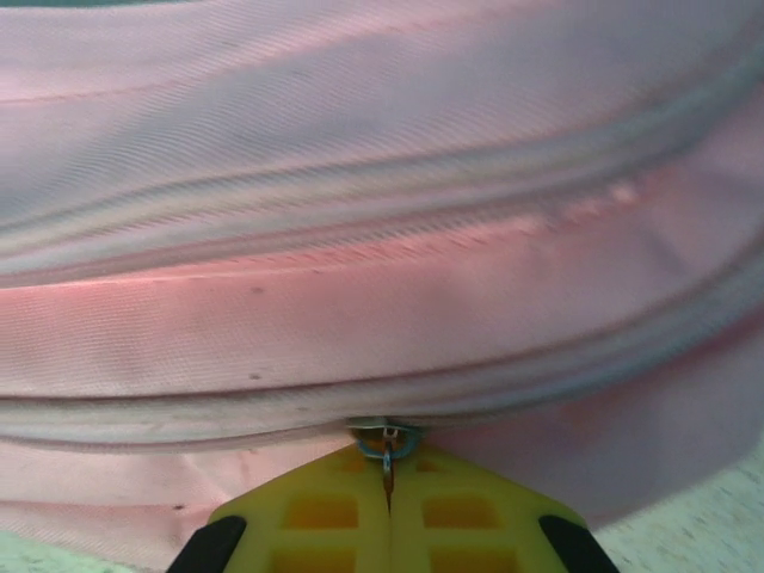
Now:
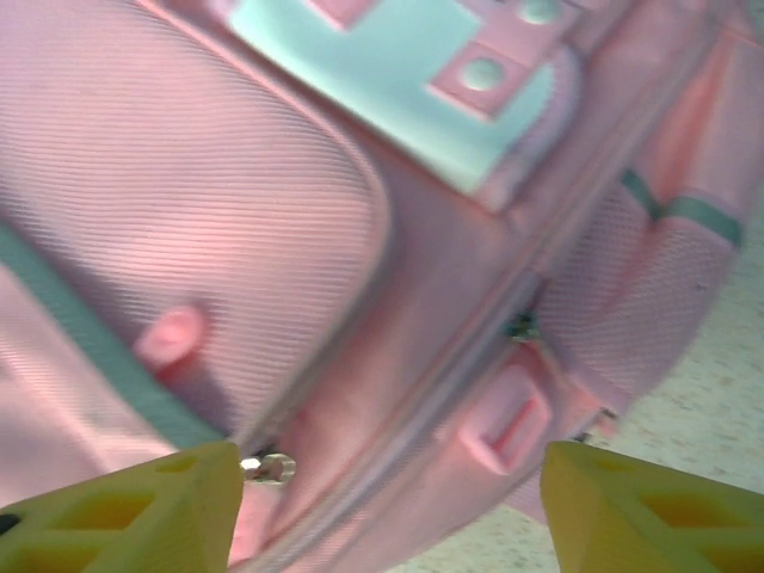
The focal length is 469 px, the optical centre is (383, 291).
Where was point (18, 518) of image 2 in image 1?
on the gripper
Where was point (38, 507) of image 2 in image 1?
on the gripper
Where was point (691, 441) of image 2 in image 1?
out of view
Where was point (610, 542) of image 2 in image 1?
on the gripper
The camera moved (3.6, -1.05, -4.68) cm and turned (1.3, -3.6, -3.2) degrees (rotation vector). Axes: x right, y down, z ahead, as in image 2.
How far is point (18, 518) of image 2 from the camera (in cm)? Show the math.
Same point in image 1: it moves with the camera, so can't triangulate
Depth ≈ 6.3 cm
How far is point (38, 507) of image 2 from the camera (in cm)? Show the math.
Same point in image 1: it moves with the camera, so can't triangulate
Depth ≈ 6.6 cm
